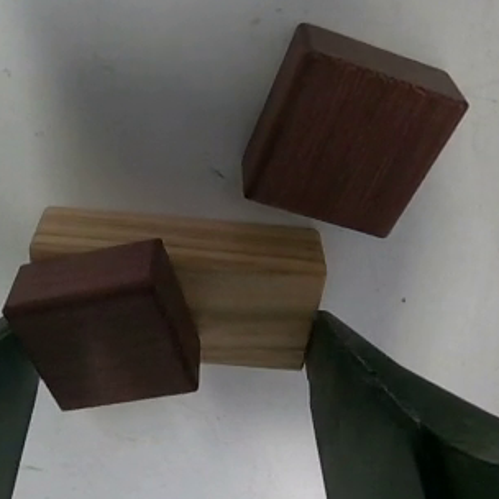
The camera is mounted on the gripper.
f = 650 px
| the dark brown cube at (358, 120) span across | 0.03m |
| depth of the light tan wood block at (250, 276) | 0.13m |
| the dark brown cube at (358, 120) depth from viewpoint | 0.11m |
